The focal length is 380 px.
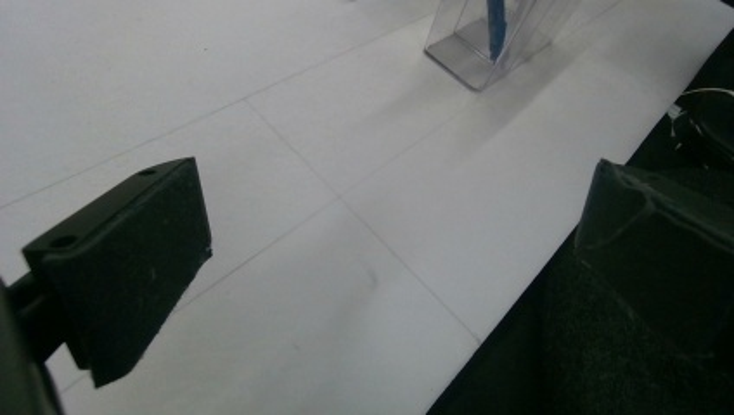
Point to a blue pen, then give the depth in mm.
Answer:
(497, 23), 259 mm

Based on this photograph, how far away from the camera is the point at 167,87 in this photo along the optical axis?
0.23m

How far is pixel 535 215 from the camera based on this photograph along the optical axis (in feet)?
0.77

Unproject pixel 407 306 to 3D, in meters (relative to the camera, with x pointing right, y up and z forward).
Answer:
(0.021, -0.050, 0.186)

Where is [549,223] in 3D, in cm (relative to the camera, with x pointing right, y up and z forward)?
(11.5, -1.1, 23.2)

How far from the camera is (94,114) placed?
209 mm

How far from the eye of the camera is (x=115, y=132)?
0.674 feet

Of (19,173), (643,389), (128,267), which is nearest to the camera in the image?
(128,267)

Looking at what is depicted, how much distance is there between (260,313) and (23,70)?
20.2cm

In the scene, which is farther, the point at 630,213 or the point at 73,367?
the point at 73,367

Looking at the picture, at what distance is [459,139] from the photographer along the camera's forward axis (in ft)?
0.83

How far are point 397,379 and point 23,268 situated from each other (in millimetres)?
169

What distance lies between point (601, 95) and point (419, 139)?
182 mm

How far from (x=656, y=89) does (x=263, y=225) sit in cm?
36.5

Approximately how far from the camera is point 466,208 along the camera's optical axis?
225 mm

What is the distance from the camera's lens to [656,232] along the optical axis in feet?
0.22

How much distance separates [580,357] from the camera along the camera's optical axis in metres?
0.22

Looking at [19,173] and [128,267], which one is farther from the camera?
[19,173]

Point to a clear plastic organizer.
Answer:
(471, 52)
